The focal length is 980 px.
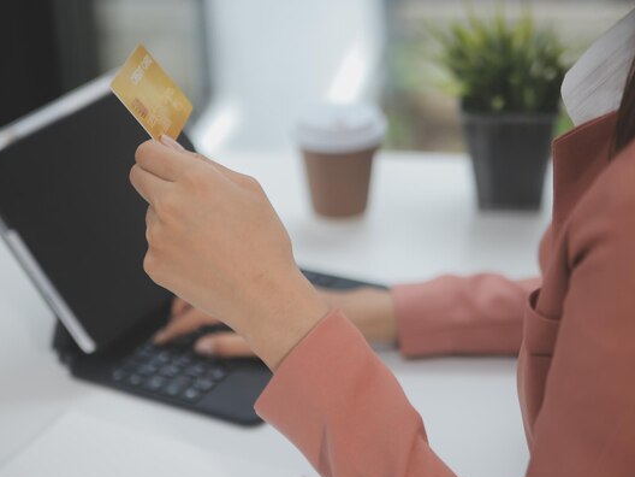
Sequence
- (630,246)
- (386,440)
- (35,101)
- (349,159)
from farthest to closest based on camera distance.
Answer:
1. (35,101)
2. (349,159)
3. (386,440)
4. (630,246)

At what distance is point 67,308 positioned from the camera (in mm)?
909

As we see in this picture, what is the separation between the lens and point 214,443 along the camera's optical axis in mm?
832

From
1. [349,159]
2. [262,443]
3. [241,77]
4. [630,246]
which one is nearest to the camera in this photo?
[630,246]

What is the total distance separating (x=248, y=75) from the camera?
2.67m

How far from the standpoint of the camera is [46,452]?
792mm

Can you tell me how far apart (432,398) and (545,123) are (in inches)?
18.5

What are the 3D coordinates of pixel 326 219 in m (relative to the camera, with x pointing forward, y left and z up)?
(1.28, -0.01, 0.02)

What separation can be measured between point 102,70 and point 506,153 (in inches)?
50.5

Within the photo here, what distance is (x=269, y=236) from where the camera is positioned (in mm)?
653

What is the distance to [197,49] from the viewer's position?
2.51 meters

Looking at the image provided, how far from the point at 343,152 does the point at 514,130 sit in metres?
0.22

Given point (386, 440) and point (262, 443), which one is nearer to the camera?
point (386, 440)

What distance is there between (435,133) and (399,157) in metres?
1.51

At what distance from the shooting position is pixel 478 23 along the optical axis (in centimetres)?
124

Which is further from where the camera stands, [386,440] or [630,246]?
[386,440]

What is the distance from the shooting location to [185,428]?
85 centimetres

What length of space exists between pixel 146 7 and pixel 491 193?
1315 millimetres

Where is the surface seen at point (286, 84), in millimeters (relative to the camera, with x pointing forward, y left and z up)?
(2742, 86, 428)

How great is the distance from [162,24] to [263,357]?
72.4 inches

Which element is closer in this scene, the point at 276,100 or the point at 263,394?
the point at 263,394

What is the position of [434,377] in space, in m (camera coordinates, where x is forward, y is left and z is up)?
(0.94, -0.11, -0.13)

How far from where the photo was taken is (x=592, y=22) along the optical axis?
8.53ft
